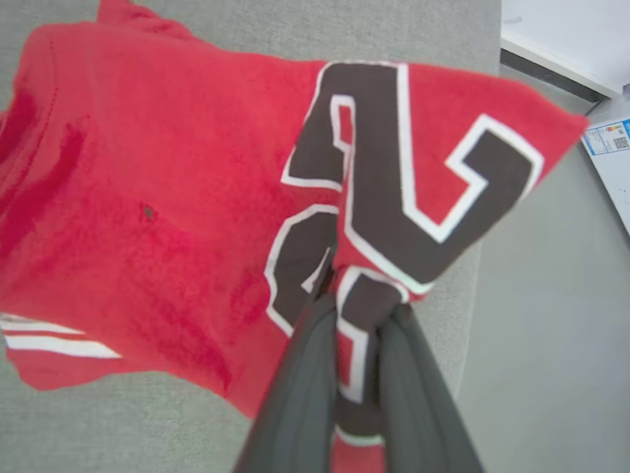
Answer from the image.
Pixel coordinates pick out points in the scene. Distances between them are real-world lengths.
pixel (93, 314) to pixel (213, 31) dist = 6.0 inches.
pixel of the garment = (130, 197)
